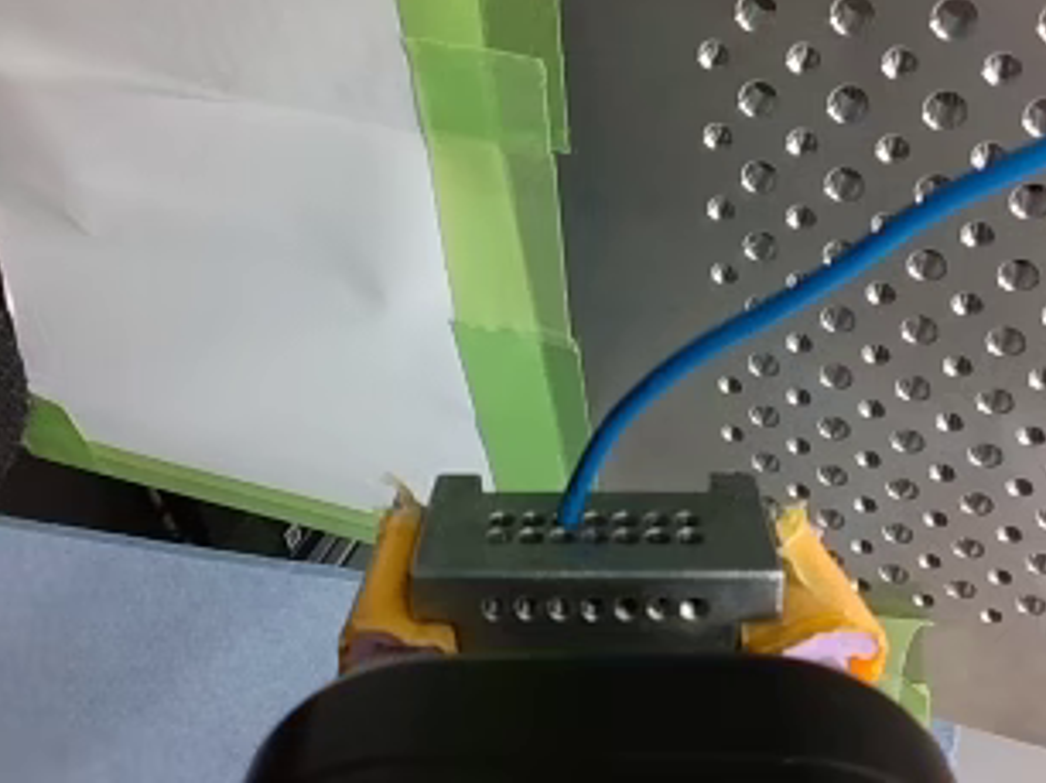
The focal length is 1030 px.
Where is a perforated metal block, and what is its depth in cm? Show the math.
Position in the image: (647, 582)
Opposite edges: (411, 564), (777, 564)
Apparent span = 777 - 411 = 366 px
Physical span ≈ 4.2 cm
Distance from the camera = focal length · physical span / apparent span = 1030 · 4.2 / 366 = 11.8 cm
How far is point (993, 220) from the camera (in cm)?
23.4
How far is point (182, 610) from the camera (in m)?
0.494
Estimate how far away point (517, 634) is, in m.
0.122
